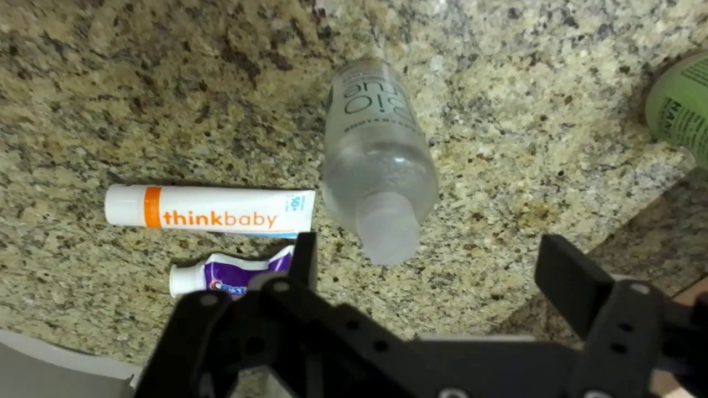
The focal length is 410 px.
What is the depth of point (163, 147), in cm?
31.9
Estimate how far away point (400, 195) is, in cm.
17.9
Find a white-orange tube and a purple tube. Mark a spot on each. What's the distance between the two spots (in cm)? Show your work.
White-orange tube: pixel (211, 213), depth ≈ 32.9 cm
Purple tube: pixel (229, 275), depth ≈ 37.8 cm
Difference across the image ≈ 5.9 cm
Depth difference = 37.8 − 32.9 = 4.9 cm
Straight-line distance = √(difference across the image² + depth difference²) = √(5.9² + 4.9²) = 7.7 cm
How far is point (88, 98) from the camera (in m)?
0.295
